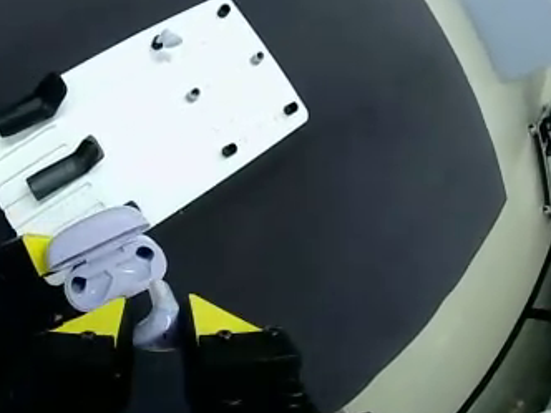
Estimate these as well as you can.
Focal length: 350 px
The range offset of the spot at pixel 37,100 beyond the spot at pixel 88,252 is 3.4 inches.
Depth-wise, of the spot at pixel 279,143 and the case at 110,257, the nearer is the case at 110,257.
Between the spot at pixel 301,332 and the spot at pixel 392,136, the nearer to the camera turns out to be the spot at pixel 301,332.
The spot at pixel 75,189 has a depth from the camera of 10.0 inches.
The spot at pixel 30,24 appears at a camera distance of 9.2 inches.
